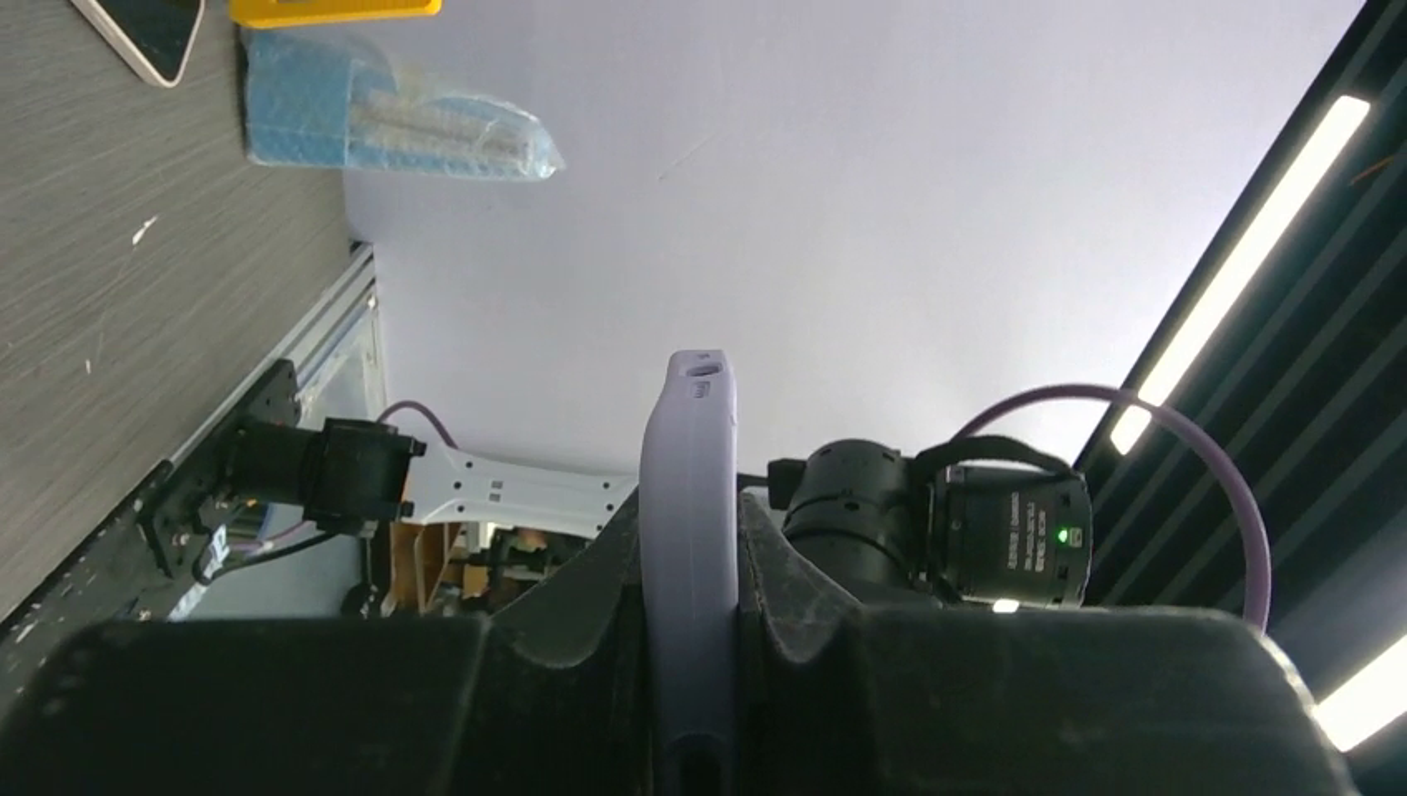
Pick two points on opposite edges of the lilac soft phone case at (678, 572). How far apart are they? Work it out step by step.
Real size ≈ 1.2 cm
Opposite edges: (641, 572), (737, 572)
Size in pixels = 737 − 641 = 96 px
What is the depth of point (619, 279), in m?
0.82
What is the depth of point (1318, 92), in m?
2.03
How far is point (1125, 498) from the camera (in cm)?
251.8
